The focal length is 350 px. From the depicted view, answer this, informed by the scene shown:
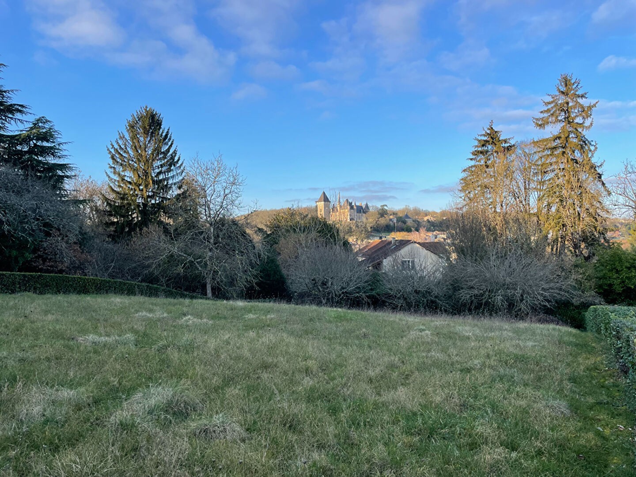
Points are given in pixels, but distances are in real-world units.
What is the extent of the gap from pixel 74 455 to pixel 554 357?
7483 mm

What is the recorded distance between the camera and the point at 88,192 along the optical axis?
32312mm

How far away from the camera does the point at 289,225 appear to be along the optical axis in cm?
3381

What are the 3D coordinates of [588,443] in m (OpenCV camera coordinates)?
(2.60, 1.98, 3.33)

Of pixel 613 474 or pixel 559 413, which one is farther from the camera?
pixel 559 413

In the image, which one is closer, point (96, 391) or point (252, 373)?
point (96, 391)

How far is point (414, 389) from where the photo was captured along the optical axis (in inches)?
172

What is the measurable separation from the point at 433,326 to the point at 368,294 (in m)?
11.7

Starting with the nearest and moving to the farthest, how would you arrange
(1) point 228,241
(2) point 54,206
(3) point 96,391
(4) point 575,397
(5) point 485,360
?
(3) point 96,391
(4) point 575,397
(5) point 485,360
(2) point 54,206
(1) point 228,241

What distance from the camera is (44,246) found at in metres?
17.1

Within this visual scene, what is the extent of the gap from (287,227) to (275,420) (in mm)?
30501

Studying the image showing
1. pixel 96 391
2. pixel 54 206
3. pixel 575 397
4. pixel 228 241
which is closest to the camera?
pixel 96 391

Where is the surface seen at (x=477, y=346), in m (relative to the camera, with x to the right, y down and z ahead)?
(3.27, 2.22, 7.12)

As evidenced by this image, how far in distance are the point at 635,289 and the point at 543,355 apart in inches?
686

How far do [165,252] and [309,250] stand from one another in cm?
893

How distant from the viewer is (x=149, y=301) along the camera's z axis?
1143cm

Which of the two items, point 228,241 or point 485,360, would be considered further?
point 228,241

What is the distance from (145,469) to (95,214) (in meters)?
28.8

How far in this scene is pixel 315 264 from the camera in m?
21.5

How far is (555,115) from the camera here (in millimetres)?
23562

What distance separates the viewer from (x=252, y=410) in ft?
11.8

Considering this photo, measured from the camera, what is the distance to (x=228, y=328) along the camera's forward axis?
7863mm

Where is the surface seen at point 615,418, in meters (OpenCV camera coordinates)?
(3.43, 2.08, 3.99)
